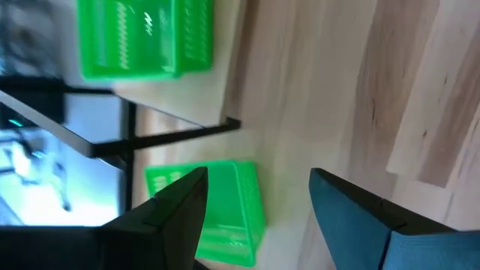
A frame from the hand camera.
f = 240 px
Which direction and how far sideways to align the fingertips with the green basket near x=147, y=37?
Best guess: 5.1 inches left.
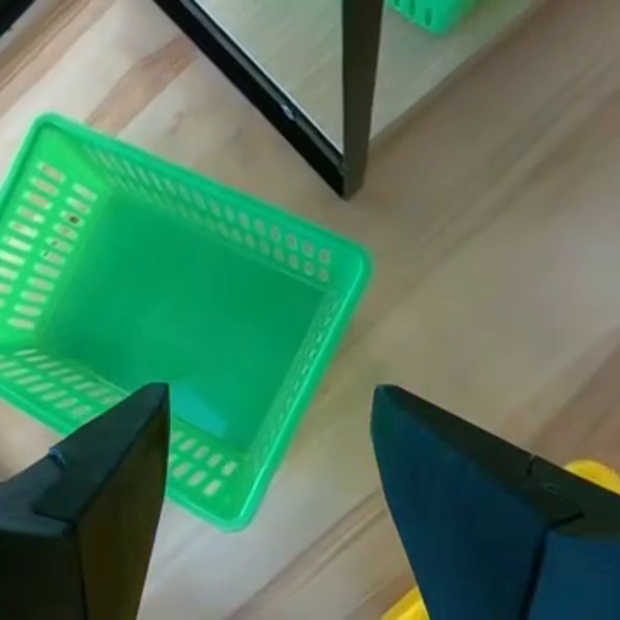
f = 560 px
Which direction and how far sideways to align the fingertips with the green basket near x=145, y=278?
Best guess: 2.1 inches left.
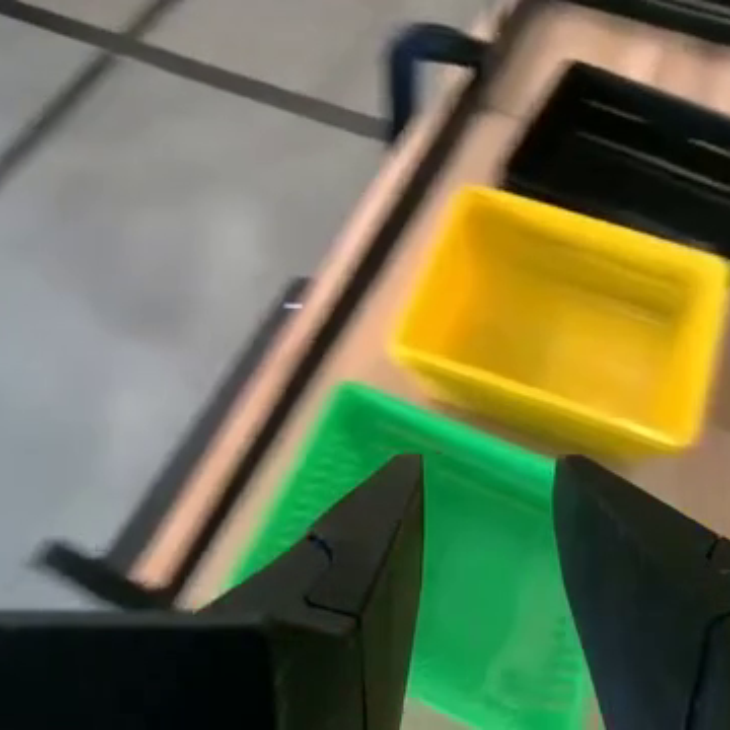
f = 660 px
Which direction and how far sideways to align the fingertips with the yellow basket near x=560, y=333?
Best guess: 2.4 inches right.
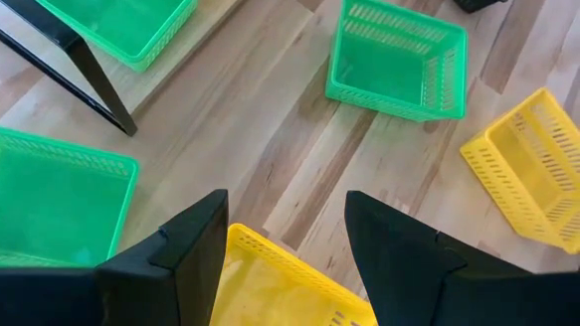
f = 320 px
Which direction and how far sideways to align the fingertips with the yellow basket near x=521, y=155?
Best guess: 12.6 inches right.
